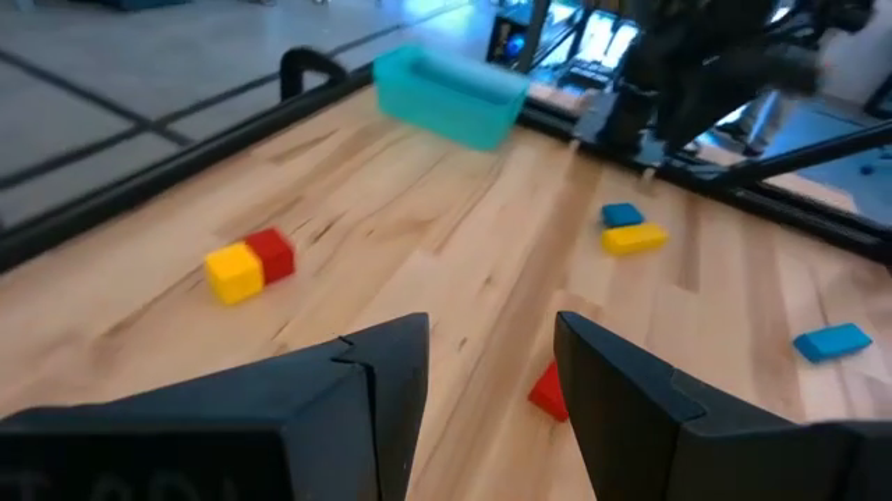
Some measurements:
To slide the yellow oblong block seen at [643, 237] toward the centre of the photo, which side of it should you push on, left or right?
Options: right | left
right
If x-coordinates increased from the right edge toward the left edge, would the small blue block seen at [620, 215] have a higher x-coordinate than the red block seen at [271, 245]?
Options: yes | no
no
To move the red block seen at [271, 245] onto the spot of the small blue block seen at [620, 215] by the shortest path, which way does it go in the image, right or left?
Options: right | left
right
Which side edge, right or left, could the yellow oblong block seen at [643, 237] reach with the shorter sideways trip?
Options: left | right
right
